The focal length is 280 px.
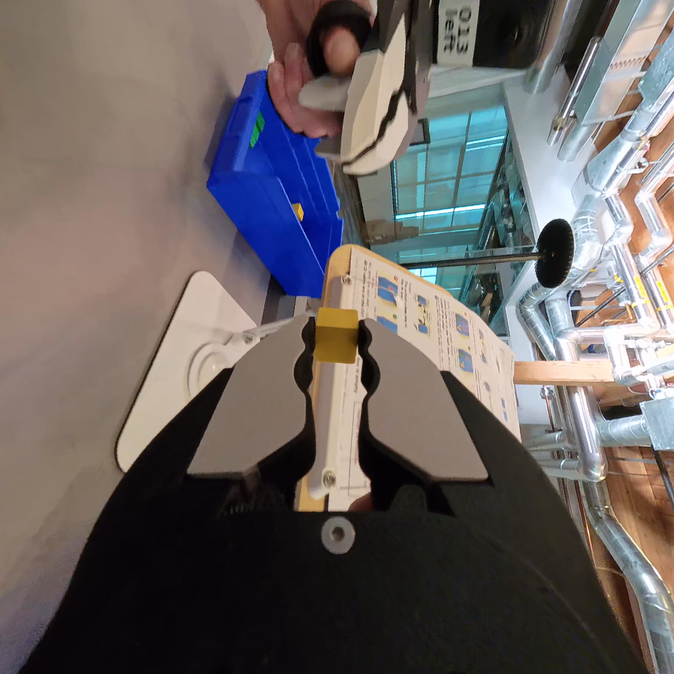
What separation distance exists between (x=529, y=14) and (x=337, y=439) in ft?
1.023

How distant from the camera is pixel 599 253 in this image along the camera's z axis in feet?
8.530

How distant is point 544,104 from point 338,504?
17.730 ft

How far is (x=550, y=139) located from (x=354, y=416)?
4.652 meters

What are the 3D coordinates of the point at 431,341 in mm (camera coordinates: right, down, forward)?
(123, 5, 367)

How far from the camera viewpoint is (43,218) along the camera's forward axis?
7.56 inches

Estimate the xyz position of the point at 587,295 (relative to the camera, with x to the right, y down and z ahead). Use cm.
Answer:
(327.2, -54.3, 368.9)

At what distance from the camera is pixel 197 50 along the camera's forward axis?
34.2 cm

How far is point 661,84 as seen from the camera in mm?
2012

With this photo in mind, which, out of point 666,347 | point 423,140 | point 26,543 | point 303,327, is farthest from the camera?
point 666,347

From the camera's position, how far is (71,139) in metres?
0.210

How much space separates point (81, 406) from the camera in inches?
8.37

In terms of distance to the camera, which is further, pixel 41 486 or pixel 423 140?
pixel 423 140

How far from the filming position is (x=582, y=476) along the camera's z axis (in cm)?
244.4

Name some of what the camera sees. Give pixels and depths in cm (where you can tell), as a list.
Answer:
- single small yellow cube (298, 211)
- instruction sheet (419, 346)
- white base plate (175, 346): 29.4 cm
- grey table (109, 146): 23.7 cm

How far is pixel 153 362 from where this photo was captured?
0.271 m

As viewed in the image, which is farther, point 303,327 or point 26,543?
point 26,543

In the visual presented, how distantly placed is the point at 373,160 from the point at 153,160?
9.27 inches
